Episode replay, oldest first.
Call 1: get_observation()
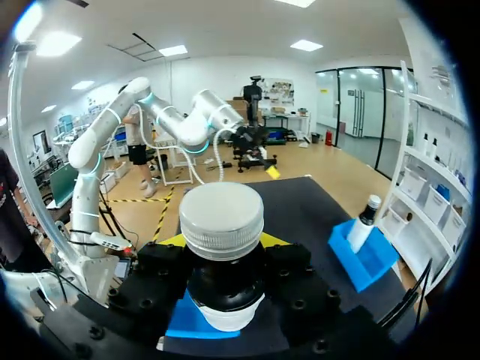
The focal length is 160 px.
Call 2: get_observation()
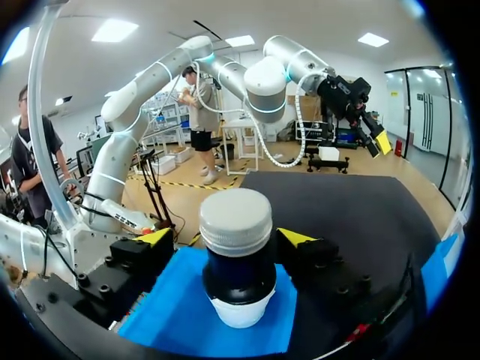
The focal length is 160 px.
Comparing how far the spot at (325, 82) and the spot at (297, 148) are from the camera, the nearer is the spot at (325, 82).
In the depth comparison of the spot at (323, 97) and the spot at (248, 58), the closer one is the spot at (323, 97).
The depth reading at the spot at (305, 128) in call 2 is 10.1 feet.
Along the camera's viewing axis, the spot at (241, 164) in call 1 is 8.7 feet out.
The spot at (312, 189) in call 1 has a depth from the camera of 2.3 feet.
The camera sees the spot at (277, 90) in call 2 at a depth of 1.0 feet.
